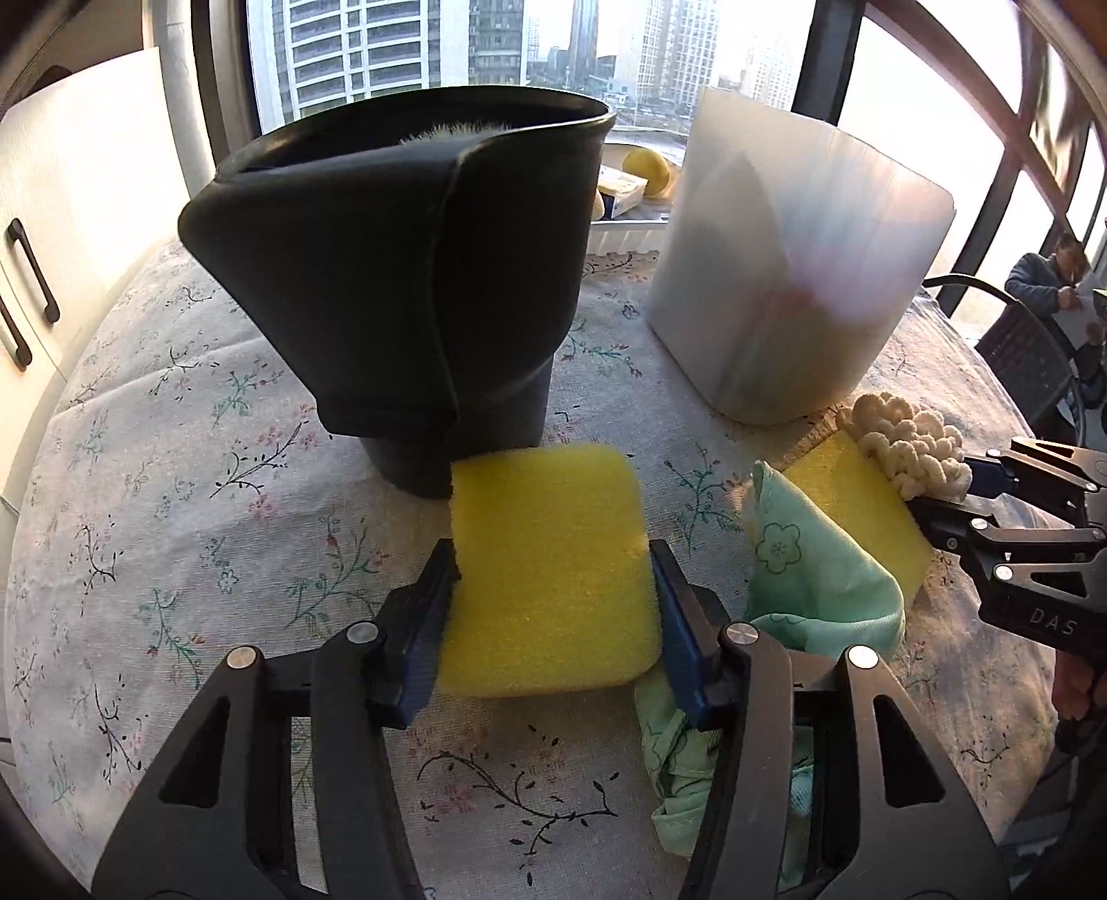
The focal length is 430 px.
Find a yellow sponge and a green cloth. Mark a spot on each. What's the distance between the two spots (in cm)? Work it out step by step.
Yellow sponge: at (555, 601), depth ≈ 9.7 cm
Green cloth: at (820, 595), depth ≈ 9.4 cm
Difference across the image ≈ 7.3 cm
Depth difference = 9.7 - 9.4 = 0.3 cm
Total distance = sqrt(difference across the image^2 + depth difference^2) = sqrt(7.3^2 + 0.3^2) = 7.3 cm
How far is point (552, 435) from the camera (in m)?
0.159
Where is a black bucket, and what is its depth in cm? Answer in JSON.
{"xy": [409, 276], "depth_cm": 5.6}
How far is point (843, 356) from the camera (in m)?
0.139
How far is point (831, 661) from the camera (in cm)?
6.7
